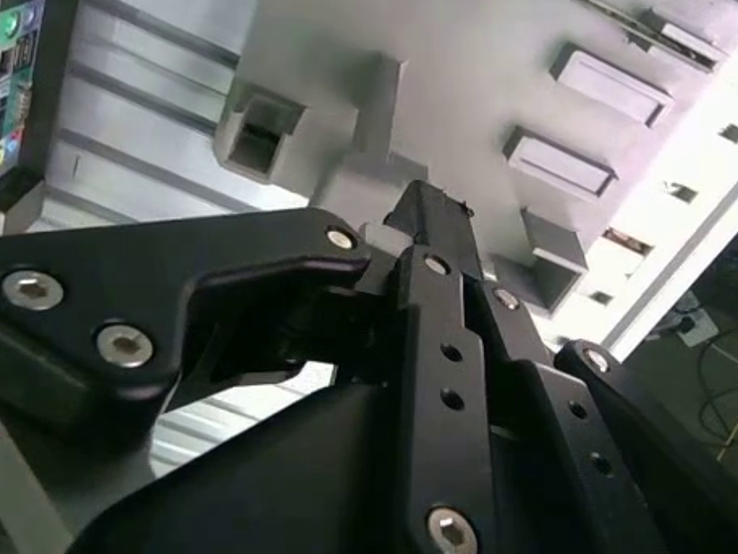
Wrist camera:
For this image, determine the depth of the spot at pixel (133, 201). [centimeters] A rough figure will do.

The spot at pixel (133, 201) sits about 37 centimeters away.

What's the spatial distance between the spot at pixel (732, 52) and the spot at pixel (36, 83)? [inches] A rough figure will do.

Straight line: 13 inches.

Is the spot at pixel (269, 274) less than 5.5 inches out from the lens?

yes

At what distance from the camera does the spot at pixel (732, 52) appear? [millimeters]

Its depth is about 297 millimeters.

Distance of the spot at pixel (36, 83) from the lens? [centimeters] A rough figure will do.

The depth is 32 centimeters.

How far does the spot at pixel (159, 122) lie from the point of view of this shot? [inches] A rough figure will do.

That's 14 inches.

